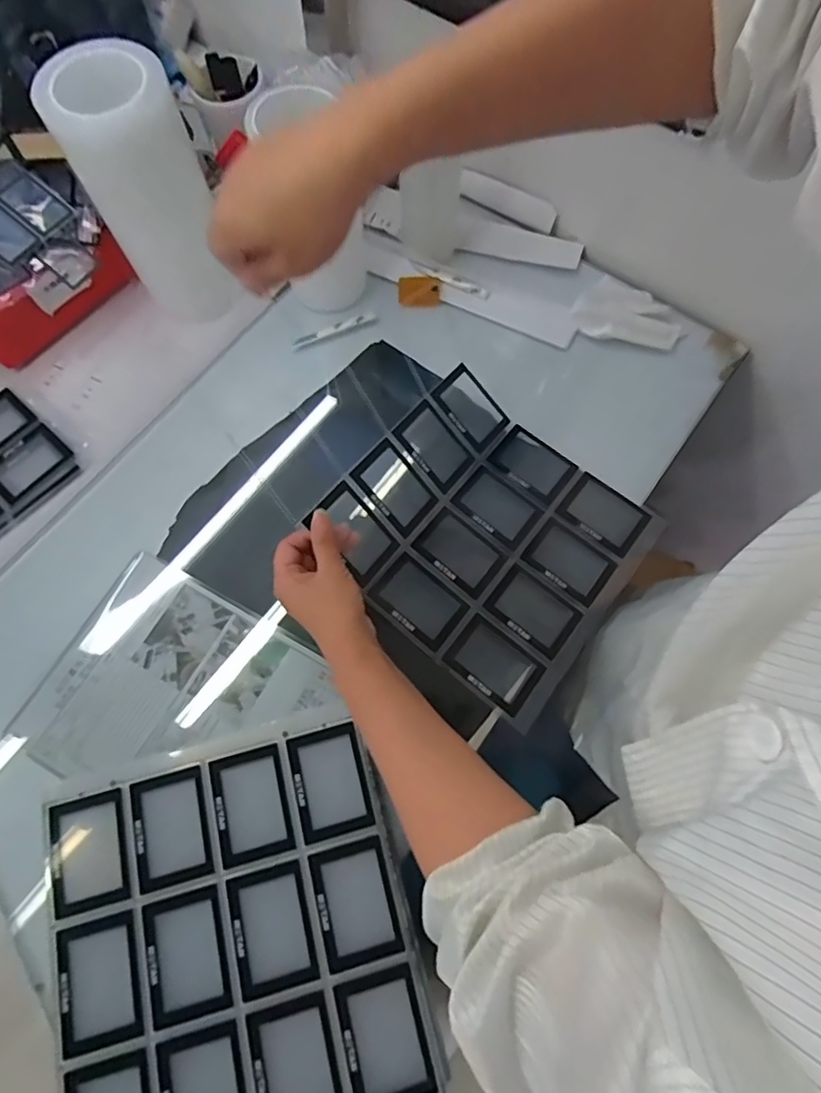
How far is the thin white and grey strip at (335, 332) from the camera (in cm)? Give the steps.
Edge pixels: (293, 347), (375, 316)
True span ≈ 10.8 cm
Apparent span = sqrt((375 - 293)^2 + (347 - 316)^2) = 88 px
Focal length ≈ 550 px
Depth = focal length * true span / apparent span = 550 * 10.8 / 88 = 67.5 cm
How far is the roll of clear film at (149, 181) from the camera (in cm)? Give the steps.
Edge pixels: (73, 44), (231, 308)
True span ≈ 31.7 cm
Apparent span = sqrt((231 - 73)^2 + (308 - 44)^2) = 308 px
Depth = focal length * true span / apparent span = 550 * 31.7 / 308 = 56.6 cm
